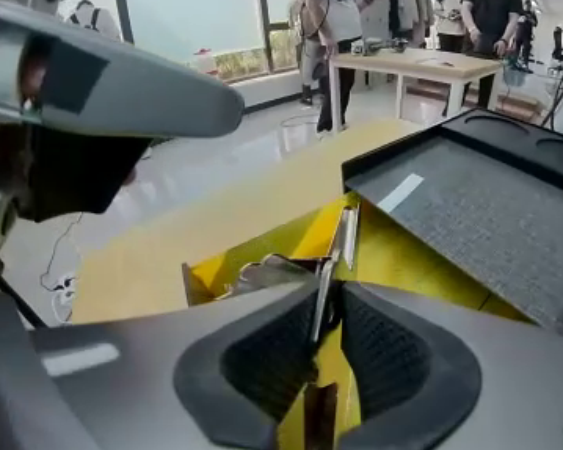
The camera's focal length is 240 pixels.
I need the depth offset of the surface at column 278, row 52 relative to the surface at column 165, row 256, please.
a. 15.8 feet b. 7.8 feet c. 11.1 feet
a
